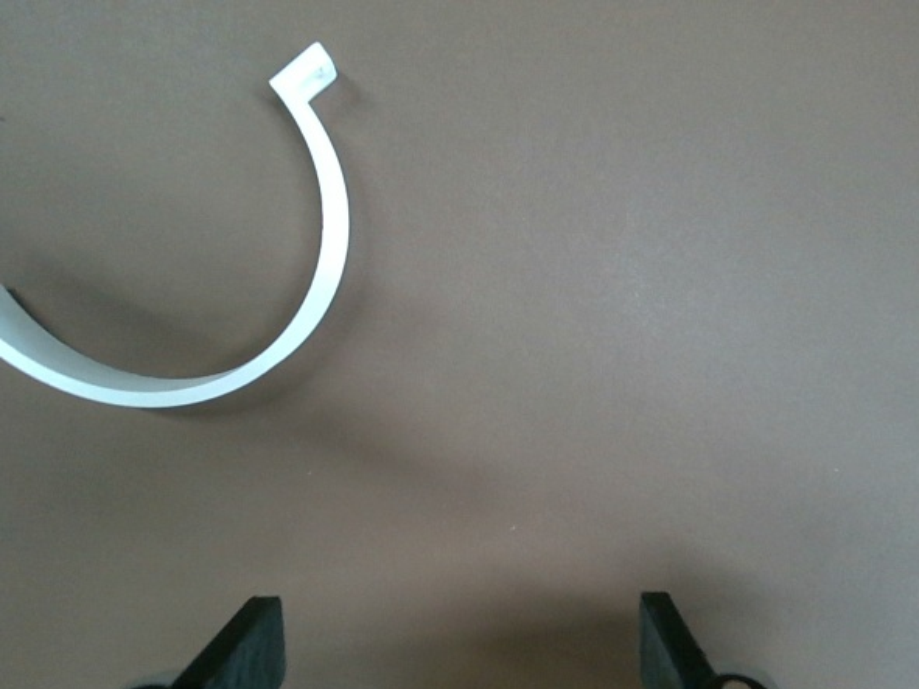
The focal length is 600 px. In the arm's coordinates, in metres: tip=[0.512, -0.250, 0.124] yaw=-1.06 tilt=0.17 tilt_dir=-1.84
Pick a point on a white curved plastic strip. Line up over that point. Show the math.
White curved plastic strip: at (28, 349)
Where the gripper would land: (447, 453)
Error right in the picture ≈ -0.170 m
Error up in the picture ≈ 0.059 m
Picture right, in the arm's axes = (cos(yaw), sin(yaw)) = (cos(-1.06), sin(-1.06)) = (0.489, -0.872)
Picture up, in the arm's axes = (-sin(yaw), cos(yaw)) = (0.872, 0.489)
Move = error right × picture right + error up × picture up = -0.170 × (0.489, -0.872) + 0.059 × (0.872, 0.489) = (-0.032, 0.177) m
Goal = tip + move = (0.512, -0.250) + (-0.032, 0.177) = (0.480, -0.073) m
Length of the move = √((-0.032)² + 0.177²) = 0.180 m
Lined up already (within 0.02 m)? 0.180 ≥ 0.02, so no
